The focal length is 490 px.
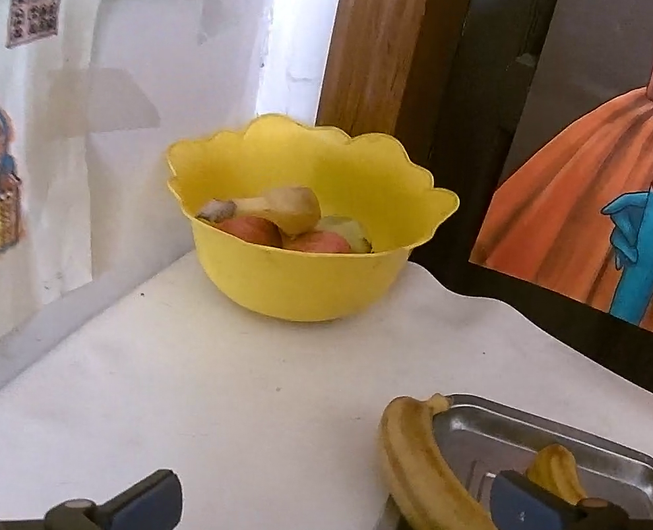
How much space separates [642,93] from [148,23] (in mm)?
596

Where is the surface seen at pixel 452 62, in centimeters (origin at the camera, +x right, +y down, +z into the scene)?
(16.2, -27.4, 59.6)

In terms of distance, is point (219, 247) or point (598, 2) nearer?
point (219, 247)

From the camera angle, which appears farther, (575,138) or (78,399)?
(575,138)

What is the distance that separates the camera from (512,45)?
0.56 meters

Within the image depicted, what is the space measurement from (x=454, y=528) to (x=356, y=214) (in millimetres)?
302

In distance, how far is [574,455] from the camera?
29.1 centimetres

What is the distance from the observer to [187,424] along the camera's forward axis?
277 mm

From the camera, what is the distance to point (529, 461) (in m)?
0.29

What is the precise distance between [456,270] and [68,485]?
630mm

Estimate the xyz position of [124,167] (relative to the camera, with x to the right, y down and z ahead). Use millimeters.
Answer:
(-149, -78, 341)

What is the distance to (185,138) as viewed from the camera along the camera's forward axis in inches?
15.71

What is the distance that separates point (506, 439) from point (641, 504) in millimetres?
115

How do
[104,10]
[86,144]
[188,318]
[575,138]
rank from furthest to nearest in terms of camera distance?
[575,138] → [188,318] → [86,144] → [104,10]

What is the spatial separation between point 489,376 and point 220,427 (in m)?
0.21

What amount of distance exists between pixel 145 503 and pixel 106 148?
27.9 cm

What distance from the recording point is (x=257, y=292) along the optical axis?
13.51 inches

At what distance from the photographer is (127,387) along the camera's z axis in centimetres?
29.3

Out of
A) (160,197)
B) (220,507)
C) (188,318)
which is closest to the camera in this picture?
(220,507)

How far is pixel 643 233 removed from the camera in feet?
2.03

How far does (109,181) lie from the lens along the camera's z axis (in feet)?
1.08

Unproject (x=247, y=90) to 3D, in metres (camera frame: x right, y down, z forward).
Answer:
(-0.077, -0.176, 0.462)
